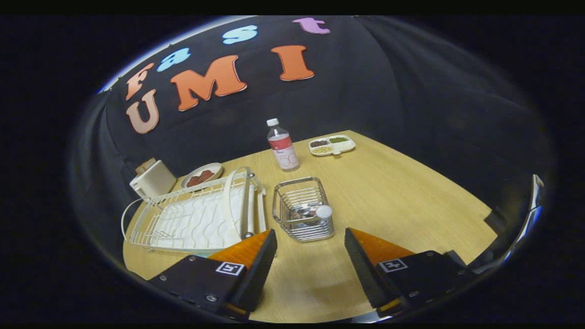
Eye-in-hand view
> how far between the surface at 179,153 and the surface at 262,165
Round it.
21 in
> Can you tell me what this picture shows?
A gripper with two orange fingers faces a wooden table holding a dish rack, a wire basket, a bottle and some plates, with colourful letters on a dark curtain behind.
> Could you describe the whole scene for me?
A light wooden table stands in front of a dark curtain decorated with colourful letters reading "Fast UMI". On the table are a white dish rack, a metal wire basket, a bottle with a white cap and a pink-and-white label, a divided white dish, and a pale plate with something reddish-brown on it. Two orange gripper fingers on black mounts reach in from the bottom of the wide, rounded view.
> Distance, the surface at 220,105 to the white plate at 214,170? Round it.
13 in
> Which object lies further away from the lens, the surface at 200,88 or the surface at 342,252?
the surface at 200,88
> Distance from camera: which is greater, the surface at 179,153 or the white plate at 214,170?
the surface at 179,153
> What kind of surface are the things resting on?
They are on a light wood-coloured tabletop.
